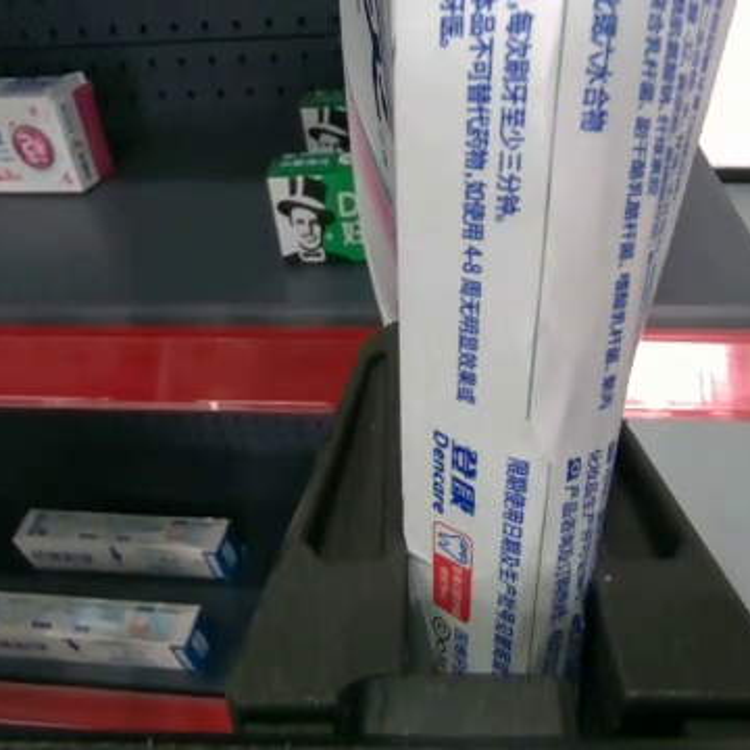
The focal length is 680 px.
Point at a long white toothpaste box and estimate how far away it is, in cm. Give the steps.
Location: (19, 626)
Opposite edges: (81, 661), (86, 598)
Size in the image = √((86 - 81)² + (661 - 598)²) = 63 px
Physical size ≈ 5.7 cm
Depth = focal length × physical size / size in the image = 680 × 5.7 / 63 = 61.5 cm
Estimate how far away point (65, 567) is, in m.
0.710
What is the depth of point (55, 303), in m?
0.346
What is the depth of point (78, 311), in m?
0.340
